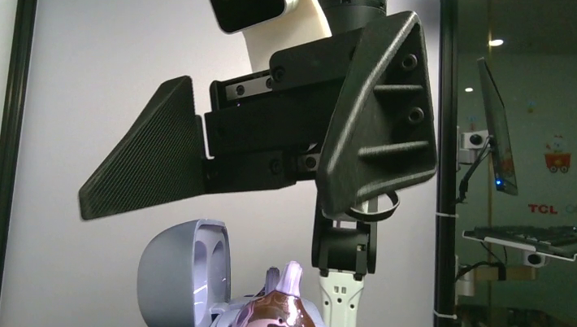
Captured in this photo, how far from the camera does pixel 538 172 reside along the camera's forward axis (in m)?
2.530

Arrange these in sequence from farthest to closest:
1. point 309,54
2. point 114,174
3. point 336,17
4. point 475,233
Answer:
point 475,233
point 336,17
point 309,54
point 114,174

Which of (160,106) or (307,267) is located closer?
(160,106)

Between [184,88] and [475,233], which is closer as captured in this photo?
[184,88]

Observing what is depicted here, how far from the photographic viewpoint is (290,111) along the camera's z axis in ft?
0.570

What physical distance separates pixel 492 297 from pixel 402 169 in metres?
3.094

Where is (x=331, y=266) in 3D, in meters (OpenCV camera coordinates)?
(0.060, 0.143, 0.500)

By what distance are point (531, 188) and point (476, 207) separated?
389mm

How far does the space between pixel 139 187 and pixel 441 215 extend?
2.408 ft

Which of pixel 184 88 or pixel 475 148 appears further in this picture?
pixel 475 148

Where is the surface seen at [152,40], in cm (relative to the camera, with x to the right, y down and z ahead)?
(-33.8, -30.5, 85.1)

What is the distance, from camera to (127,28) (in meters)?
0.855

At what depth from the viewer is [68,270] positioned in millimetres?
815

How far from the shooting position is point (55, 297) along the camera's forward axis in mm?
811

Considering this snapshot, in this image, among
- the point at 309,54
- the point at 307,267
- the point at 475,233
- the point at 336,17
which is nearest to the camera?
the point at 309,54

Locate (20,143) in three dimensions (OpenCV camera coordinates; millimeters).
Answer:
(-673, -50, 844)

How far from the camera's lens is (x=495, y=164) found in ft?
1.973

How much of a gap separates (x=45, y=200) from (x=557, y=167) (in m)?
2.982

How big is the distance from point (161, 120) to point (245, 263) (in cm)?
68.4

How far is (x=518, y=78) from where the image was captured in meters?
2.600

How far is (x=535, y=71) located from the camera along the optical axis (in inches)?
102.37

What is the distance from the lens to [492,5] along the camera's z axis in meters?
2.668

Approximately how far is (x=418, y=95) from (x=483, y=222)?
2782 millimetres
